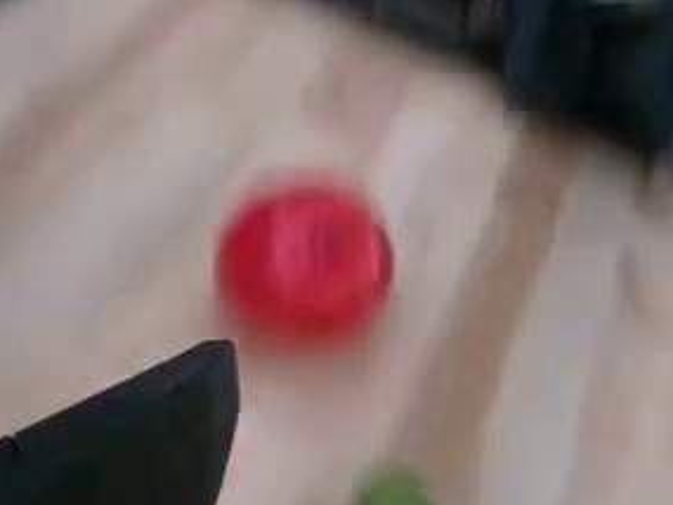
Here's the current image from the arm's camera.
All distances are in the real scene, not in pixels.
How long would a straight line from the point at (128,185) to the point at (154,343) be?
9.7 centimeters.
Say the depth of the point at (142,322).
37.9 centimeters.
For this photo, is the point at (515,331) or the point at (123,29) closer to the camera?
The point at (515,331).
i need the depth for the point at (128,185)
42.5 centimeters.
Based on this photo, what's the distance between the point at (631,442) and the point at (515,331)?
8.2 centimeters.
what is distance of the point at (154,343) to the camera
37.4 centimeters.
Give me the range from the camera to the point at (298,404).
36.4 centimeters.
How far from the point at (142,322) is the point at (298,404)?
8.4 centimeters.
